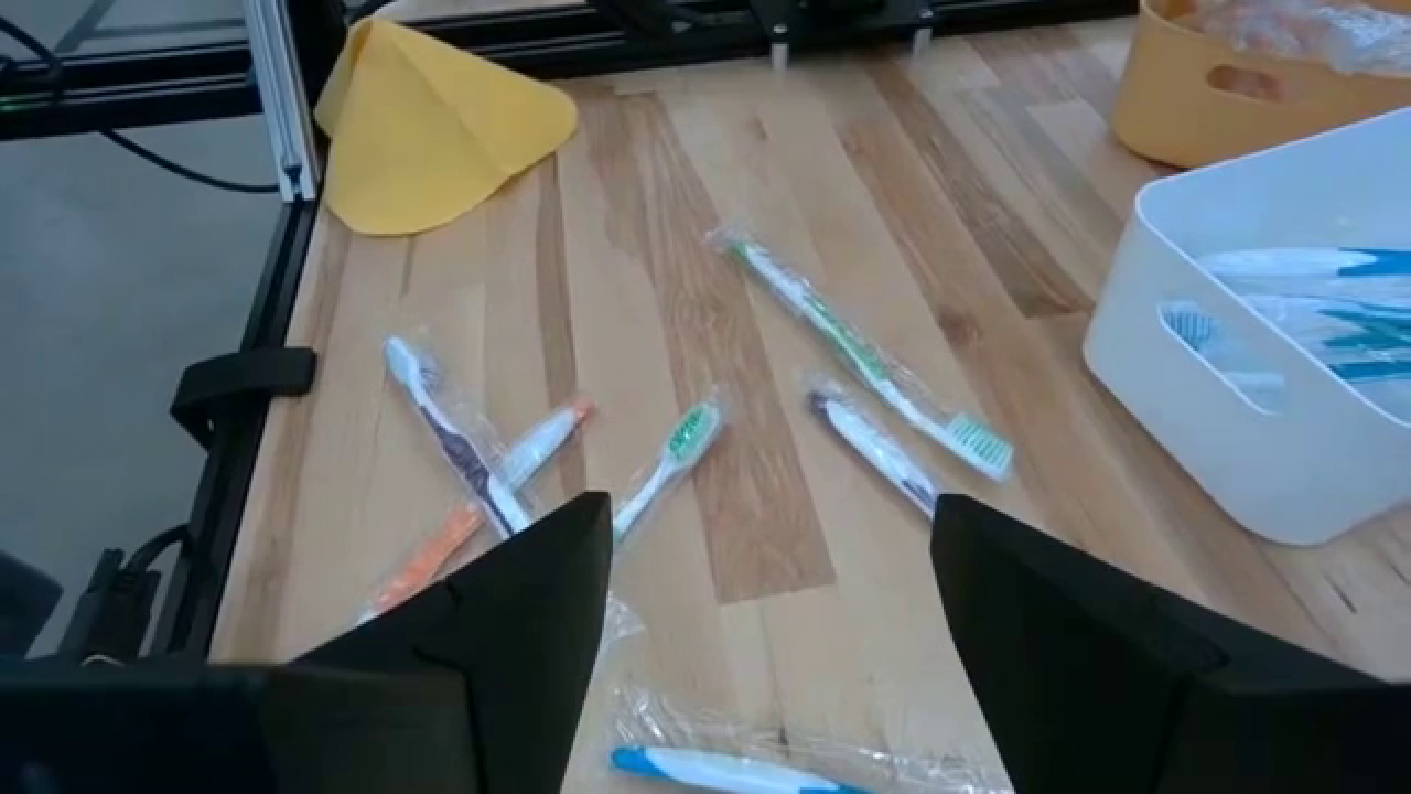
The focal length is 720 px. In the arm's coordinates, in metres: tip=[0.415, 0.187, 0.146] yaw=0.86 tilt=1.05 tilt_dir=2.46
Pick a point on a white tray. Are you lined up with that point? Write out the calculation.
White tray: pixel (1293, 353)
Spot straight below the gripper: (760, 771)
Error right in the image ~ 0.177 m
Error up in the image ~ 0.105 m
Image right, in the arm's axes = (cos(yaw), sin(yaw)) = (cos(0.86), sin(0.86)) = (0.652, 0.758)
Image up, in the arm's axes = (-sin(yaw), cos(yaw)) = (-0.758, 0.652)
Move = error right * image right + error up * image up = 0.177 * (0.652, 0.758) + 0.105 * (-0.758, 0.652) = (0.036, 0.203) m
New position = tip + move = (0.415, 0.187) + (0.036, 0.203) = (0.451, 0.390) m
Distance to move = sqrt(0.036**2 + 0.203**2) = 0.206 m
Lined up (within 0.02 m)? 0.206 >= 0.02, so no
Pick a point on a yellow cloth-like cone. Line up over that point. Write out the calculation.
Yellow cloth-like cone: pixel (431, 100)
Spot straight below the gripper: (760, 771)
Error right in the image ~ -0.170 m
Error up in the image ~ 0.325 m
Image right, in the arm's axes = (cos(yaw), sin(yaw)) = (cos(0.86), sin(0.86)) = (0.652, 0.758)
Image up, in the arm's axes = (-sin(yaw), cos(yaw)) = (-0.758, 0.652)
Move = error right * image right + error up * image up = -0.170 * (0.652, 0.758) + 0.325 * (-0.758, 0.652) = (-0.357, 0.083) m
New position = tip + move = (0.415, 0.187) + (-0.357, 0.083) = (0.058, 0.270) m
Distance to move = sqrt((-0.357)**2 + 0.083**2) = 0.367 m
Lined up to begin with (within 0.02 m)? 0.367 >= 0.02, so no
